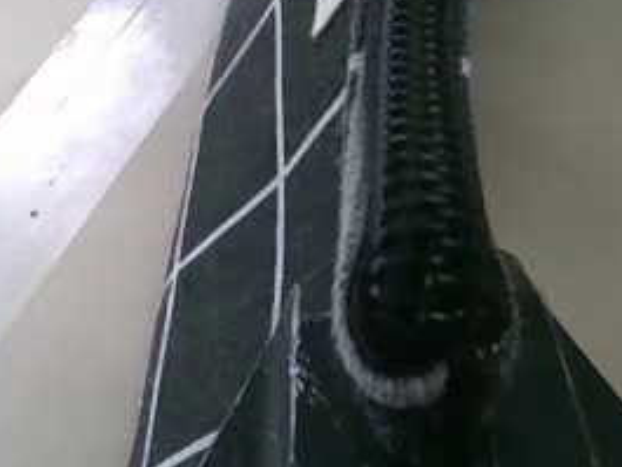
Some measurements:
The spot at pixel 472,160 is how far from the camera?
approx. 7.0 cm
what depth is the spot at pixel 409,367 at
approx. 6.3 cm
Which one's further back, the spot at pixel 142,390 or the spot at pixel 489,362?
the spot at pixel 142,390
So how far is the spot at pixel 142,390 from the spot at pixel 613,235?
approx. 9.2 cm
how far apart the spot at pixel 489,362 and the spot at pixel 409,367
approx. 0.6 cm
